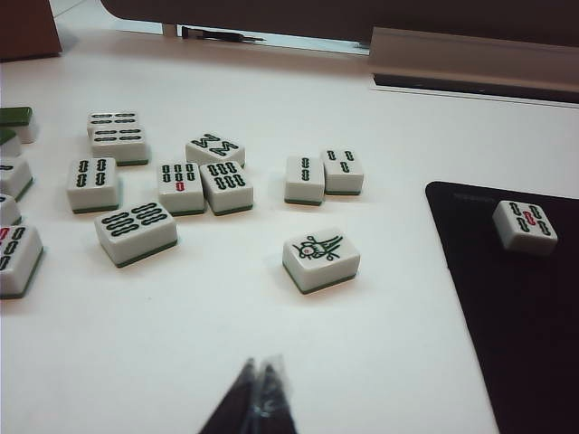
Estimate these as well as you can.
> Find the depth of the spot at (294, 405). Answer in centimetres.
The spot at (294, 405) sits about 21.1 cm away.
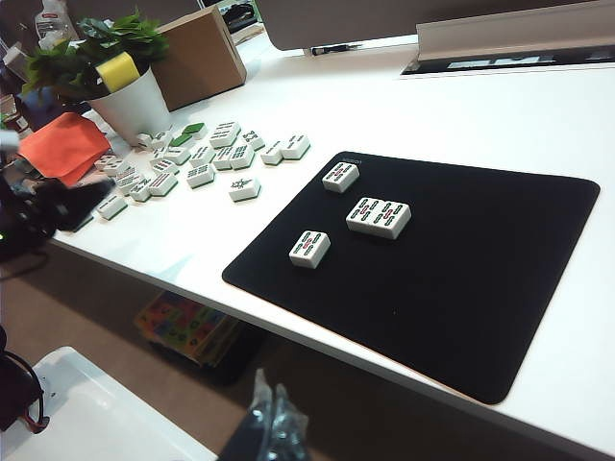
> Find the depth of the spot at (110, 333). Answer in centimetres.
The spot at (110, 333) sits about 180.7 cm away.
